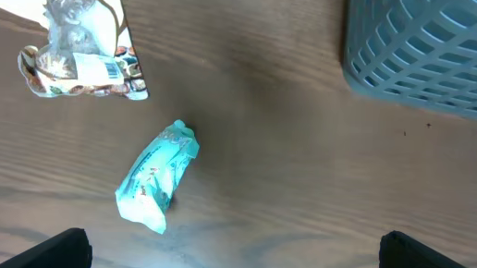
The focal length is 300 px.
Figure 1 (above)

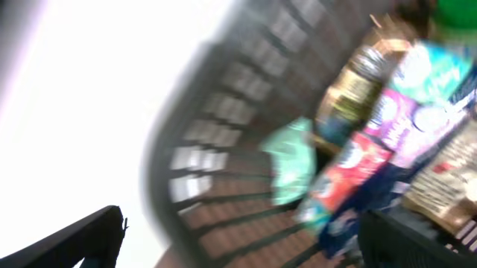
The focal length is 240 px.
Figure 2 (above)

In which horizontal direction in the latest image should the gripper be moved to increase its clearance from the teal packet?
left
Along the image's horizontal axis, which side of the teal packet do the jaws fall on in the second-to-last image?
right
